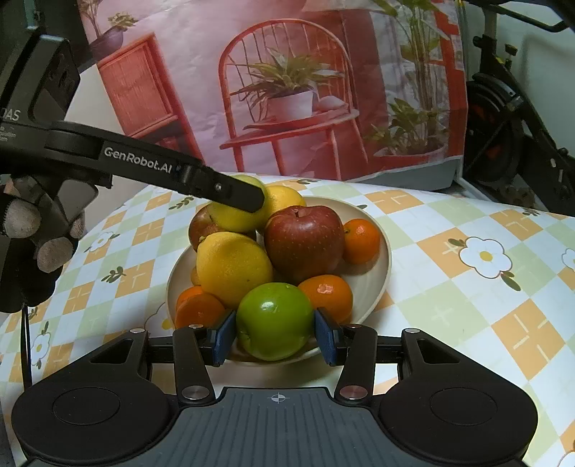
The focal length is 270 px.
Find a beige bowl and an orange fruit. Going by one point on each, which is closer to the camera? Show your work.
Beige bowl: at (368, 279), depth: about 20.1 cm
Orange fruit: at (326, 291), depth: about 17.2 cm
Depths: 17.2 < 20.1
Closer to the camera: orange fruit
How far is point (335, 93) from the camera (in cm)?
72.5
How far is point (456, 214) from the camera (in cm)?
24.4
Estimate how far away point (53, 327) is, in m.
0.266
